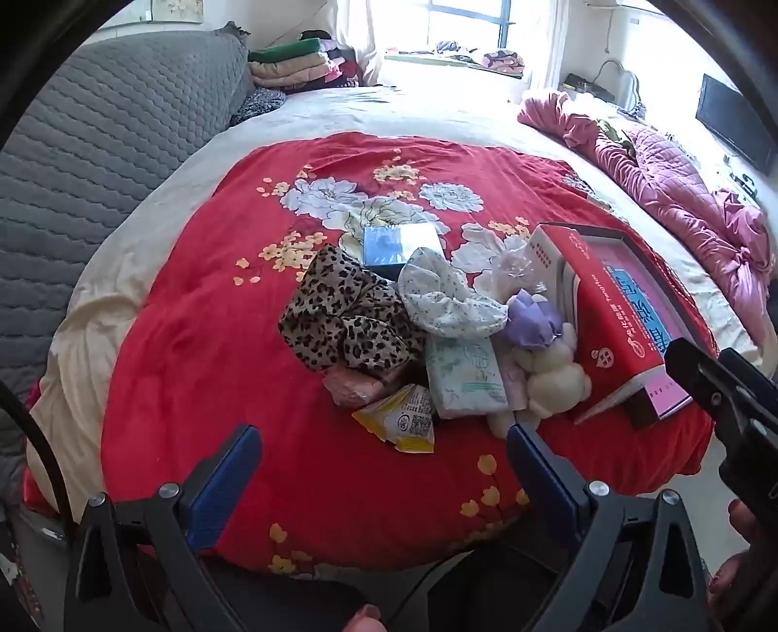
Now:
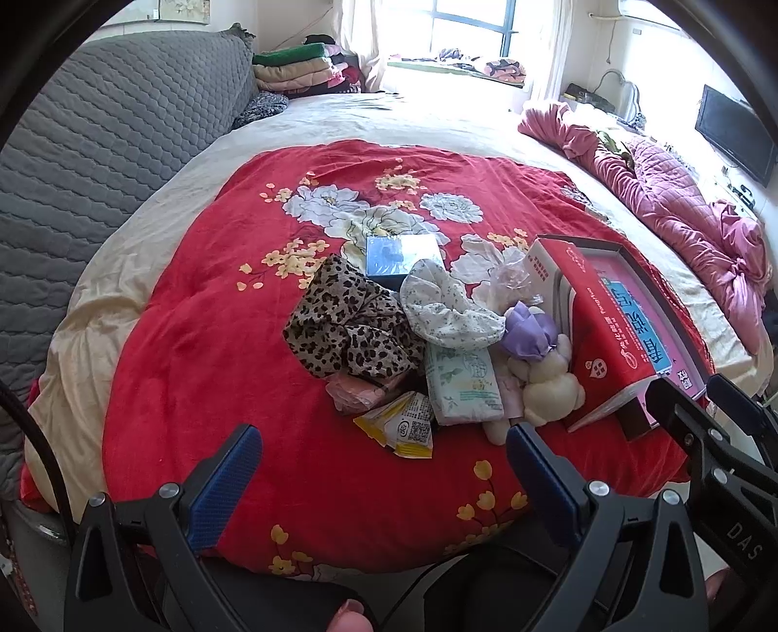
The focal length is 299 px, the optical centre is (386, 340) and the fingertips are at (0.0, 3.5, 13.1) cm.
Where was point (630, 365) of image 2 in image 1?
[638, 354]
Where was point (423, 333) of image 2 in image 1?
[422, 323]
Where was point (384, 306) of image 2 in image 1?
[382, 296]
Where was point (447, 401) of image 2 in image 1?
[448, 394]
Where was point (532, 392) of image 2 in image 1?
[537, 383]
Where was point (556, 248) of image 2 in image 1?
[559, 235]
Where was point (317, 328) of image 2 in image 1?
[313, 319]
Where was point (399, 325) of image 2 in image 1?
[398, 315]
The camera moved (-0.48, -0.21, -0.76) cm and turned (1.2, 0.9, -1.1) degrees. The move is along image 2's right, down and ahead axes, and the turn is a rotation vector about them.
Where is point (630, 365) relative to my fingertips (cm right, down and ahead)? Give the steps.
Same point in image 1: (638, 354)
Lens distortion: too large to triangulate
Depth ≈ 18.5 cm
Right of the camera ≈ 20.2 cm
Down from the camera ≈ 2.1 cm
Offset = (right, down, depth) - fingertips = (20.2, 2.1, 18.5) - (0.0, 3.5, 13.1) = (20.2, -1.4, 5.4) cm
Between the fingers? no
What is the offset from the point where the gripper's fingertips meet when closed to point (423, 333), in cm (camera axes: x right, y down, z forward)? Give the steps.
Same point in image 1: (422, 323)
Lens distortion: small
Corrected for the turn = (422, 323) rotated by (-1.2, -0.9, 1.1) degrees = (417, 330)
Disparity in x = 417 - 423 = -6 px, too small to triangulate
Depth ≈ 21.4 cm
Right of the camera = (x - centre x) × depth / focal length = (423 - 386) × 21.4 / 299 = 2.6 cm
Down from the camera = (y - centre y) × depth / focal length = (333 - 340) × 21.4 / 299 = -0.5 cm
Offset = (right, down, depth) - fingertips = (2.6, -0.5, 21.4) - (0.0, 3.5, 13.1) = (2.6, -4.0, 8.3) cm
Between the fingers? no
